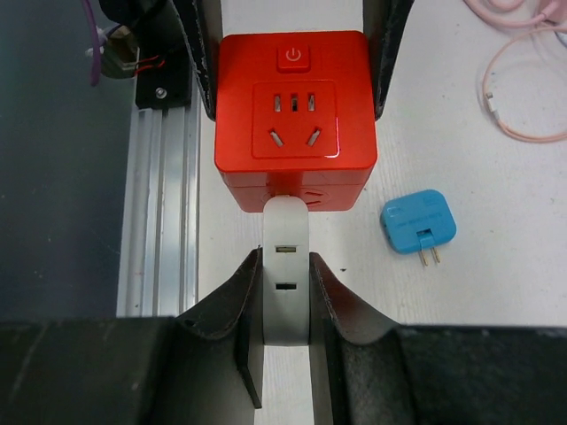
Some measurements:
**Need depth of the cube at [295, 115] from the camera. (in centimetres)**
13.0cm.

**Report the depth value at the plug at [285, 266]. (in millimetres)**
121mm.

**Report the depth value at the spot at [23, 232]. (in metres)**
0.415m.

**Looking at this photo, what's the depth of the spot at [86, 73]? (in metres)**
0.469m.

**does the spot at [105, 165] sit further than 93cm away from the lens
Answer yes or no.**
No.

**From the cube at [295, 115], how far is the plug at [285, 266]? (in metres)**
0.056m.

